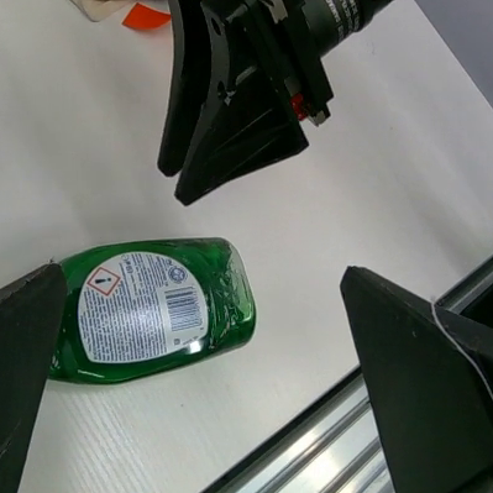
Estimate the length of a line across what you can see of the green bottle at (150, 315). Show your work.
Physical size ≈ 8.6 cm
Edges: (145, 242), (154, 372)
Apparent size = √((154 − 145)² + (372 − 242)²) = 130 px
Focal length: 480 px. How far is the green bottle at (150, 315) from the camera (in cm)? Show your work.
Distance from the camera = focal length × physical size ÷ apparent size = 480 × 8.6 ÷ 130 = 31.8 cm
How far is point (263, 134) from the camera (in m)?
0.264
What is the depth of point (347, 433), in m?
0.389
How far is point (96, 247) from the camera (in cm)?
33.0
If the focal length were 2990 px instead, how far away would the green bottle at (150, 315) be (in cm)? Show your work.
Distance from the camera = focal length × physical size ÷ apparent size = 2990 × 8.6 ÷ 130 = 197.8 cm
